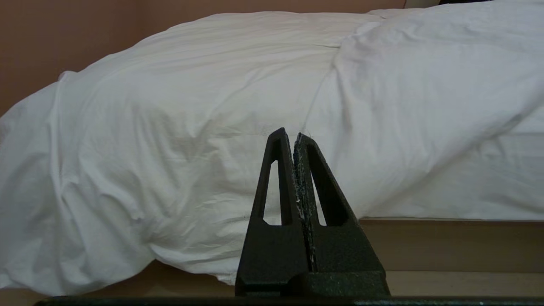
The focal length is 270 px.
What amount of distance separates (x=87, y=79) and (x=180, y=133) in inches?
10.38

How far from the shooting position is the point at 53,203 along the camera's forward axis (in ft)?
1.729

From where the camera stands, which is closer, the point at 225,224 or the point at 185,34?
the point at 225,224

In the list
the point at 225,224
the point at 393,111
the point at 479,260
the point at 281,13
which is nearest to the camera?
the point at 393,111

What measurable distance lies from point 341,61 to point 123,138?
50.8 cm

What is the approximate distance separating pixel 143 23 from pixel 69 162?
2.333 m

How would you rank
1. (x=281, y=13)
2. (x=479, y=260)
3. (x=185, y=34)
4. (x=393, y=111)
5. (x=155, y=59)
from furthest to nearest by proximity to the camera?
(x=281, y=13) > (x=185, y=34) > (x=479, y=260) > (x=155, y=59) > (x=393, y=111)

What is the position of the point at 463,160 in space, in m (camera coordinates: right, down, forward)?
(0.386, 0.013, 0.552)

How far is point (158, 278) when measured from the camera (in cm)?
69.7

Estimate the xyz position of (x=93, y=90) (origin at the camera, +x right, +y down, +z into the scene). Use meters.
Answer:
(-0.374, -0.132, 0.566)

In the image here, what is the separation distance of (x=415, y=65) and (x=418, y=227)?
0.375m

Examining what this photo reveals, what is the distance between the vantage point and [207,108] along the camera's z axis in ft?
1.801

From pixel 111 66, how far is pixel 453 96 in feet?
2.384

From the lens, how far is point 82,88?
22.86 inches

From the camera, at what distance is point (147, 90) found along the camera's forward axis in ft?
1.844

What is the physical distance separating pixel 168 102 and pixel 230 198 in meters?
0.229

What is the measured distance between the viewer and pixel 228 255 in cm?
56.5

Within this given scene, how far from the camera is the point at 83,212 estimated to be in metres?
0.524

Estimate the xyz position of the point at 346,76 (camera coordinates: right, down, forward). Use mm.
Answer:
(155, -164, 581)

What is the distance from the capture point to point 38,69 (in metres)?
1.377

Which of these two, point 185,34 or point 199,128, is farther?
point 185,34

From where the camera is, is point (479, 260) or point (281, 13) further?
point (281, 13)

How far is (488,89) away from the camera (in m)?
0.512
